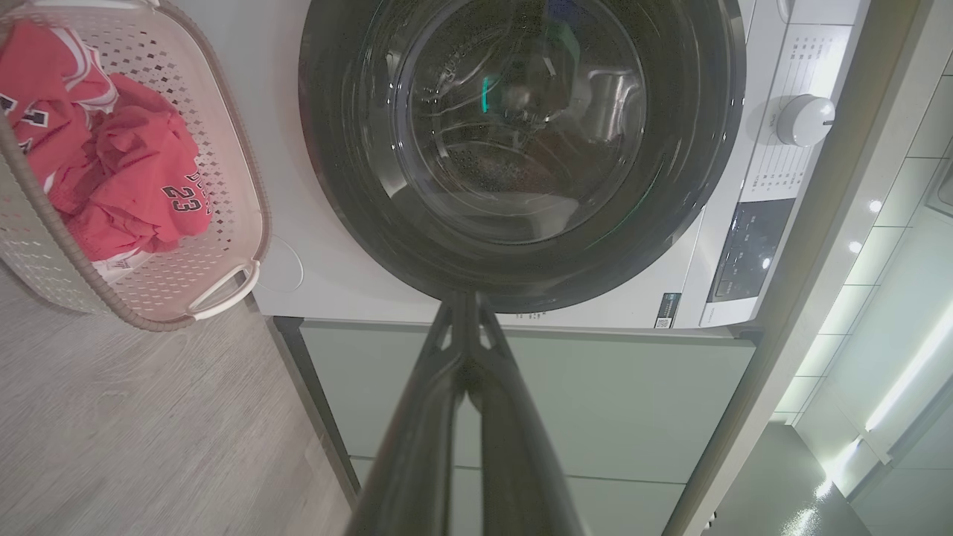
Is the white dial's width bigger than 8cm? Write 1 for yes and 0 for no. 0
Estimate the distance from the camera to the white dial. The depth is 40.1cm.
dist the white dial seen at [805, 120] to the basket seen at [150, 43]? I'd say 73.1cm.
